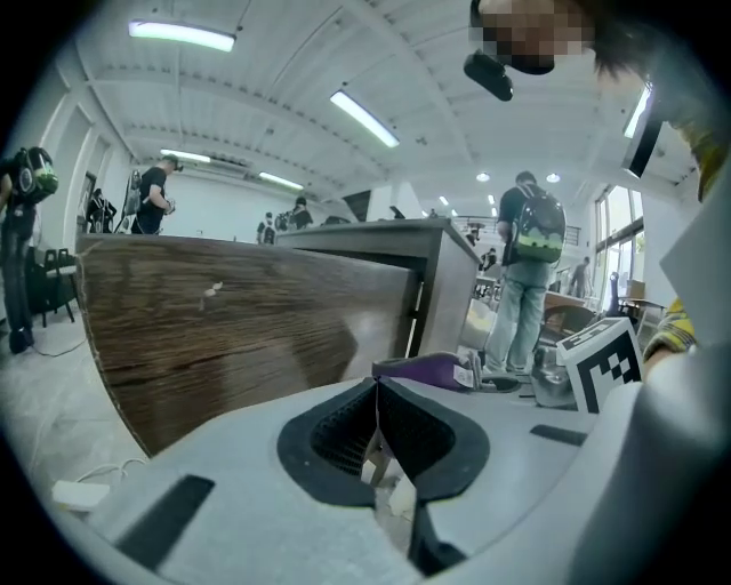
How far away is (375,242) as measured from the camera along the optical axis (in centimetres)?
35.9

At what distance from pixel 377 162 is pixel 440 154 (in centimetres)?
135.8

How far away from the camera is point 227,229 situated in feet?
12.468

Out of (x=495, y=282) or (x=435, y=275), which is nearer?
(x=435, y=275)

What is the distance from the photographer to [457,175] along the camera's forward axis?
114.45 inches

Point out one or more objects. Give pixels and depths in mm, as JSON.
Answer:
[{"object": "cabinet", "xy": [227, 333], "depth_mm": 81}, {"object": "cloth", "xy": [423, 369], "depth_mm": 163}]

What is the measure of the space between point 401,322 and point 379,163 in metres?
4.191

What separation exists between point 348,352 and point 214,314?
0.131 meters

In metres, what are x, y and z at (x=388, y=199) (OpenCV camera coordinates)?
(0.394, -2.400, 4.058)

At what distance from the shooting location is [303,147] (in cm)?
280.2

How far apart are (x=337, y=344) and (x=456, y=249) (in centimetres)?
31.5

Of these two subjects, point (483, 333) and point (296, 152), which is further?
point (296, 152)

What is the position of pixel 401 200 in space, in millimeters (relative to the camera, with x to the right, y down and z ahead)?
(624, -2077, 3546)

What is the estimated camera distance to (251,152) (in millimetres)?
2745

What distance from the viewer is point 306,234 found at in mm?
548

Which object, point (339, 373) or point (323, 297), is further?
point (339, 373)

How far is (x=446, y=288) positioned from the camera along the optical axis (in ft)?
1.107

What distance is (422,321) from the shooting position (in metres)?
0.292
